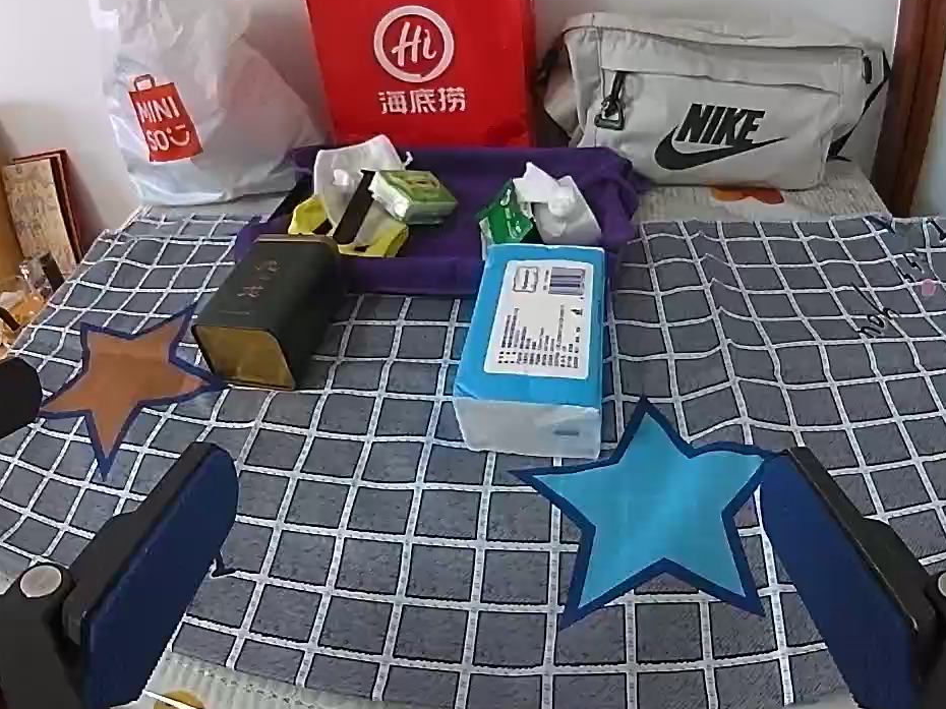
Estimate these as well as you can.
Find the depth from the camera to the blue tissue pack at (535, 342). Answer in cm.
40cm

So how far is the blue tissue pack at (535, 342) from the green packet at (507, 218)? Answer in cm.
19cm

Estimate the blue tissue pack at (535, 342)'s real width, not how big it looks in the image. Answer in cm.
9cm

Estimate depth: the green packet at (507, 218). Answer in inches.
22in

